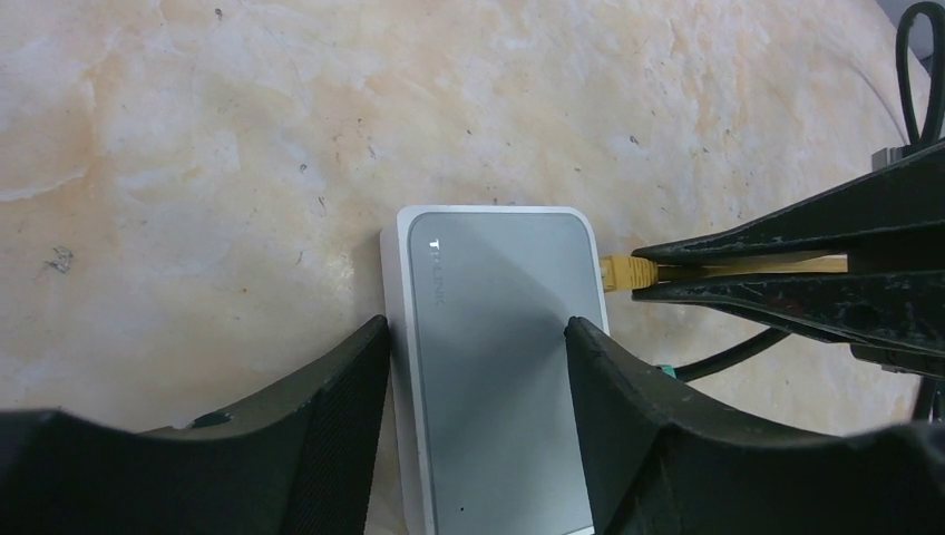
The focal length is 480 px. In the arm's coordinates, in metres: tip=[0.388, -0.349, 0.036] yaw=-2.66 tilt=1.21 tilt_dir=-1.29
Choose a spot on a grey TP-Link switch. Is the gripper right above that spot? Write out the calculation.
Grey TP-Link switch: at (492, 262)
Where the gripper would land: (480, 330)
Offset right in the picture ≈ -0.001 m
Offset up in the picture ≈ 0.019 m
Picture right, in the arm's axes = (cos(yaw), sin(yaw)) = (cos(-2.66), sin(-2.66)) = (-0.886, -0.463)
Picture up, in the arm's axes = (-sin(yaw), cos(yaw)) = (0.463, -0.886)
Move = offset right · picture right + offset up · picture up = -0.001 · (-0.886, -0.463) + 0.019 · (0.463, -0.886) = (0.010, -0.016) m
Target = tip + move = (0.388, -0.349) + (0.010, -0.016) = (0.398, -0.365) m
Length of the move = √(0.010² + (-0.016)²) = 0.019 m
Lined up (within 0.02 m)? 0.019 < 0.02, so yes
